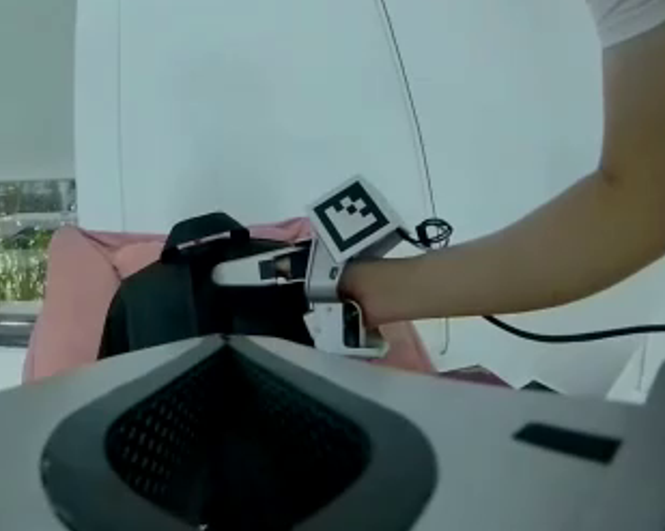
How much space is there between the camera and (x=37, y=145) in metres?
0.58

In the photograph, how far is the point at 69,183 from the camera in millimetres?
662

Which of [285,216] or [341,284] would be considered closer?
[341,284]

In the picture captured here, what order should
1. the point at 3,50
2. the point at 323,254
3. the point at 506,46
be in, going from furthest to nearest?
the point at 506,46
the point at 3,50
the point at 323,254

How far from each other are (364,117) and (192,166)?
0.47 m

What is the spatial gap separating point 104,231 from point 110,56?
38.5cm

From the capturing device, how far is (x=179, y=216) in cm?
65.5

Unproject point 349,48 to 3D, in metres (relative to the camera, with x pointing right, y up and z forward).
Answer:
(0.077, 0.545, 0.733)

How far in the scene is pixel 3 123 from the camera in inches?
20.25

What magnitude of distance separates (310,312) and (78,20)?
0.72m

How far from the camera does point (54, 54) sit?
515 millimetres

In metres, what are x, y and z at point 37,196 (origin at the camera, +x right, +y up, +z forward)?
(-0.804, 0.145, 0.643)

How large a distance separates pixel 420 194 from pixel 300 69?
19.54 inches

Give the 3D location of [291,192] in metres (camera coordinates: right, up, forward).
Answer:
(-0.094, 0.173, 0.770)

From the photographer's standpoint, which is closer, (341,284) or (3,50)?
(341,284)

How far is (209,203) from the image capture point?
681 millimetres

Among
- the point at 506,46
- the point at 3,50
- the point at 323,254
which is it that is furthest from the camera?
the point at 506,46

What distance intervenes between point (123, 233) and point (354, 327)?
50.3cm

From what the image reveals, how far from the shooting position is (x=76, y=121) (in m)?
0.47

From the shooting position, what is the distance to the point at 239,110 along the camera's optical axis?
2.131 ft

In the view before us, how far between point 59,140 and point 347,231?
0.83 metres

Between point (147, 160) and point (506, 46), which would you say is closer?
point (147, 160)

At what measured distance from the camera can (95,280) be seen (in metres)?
0.50
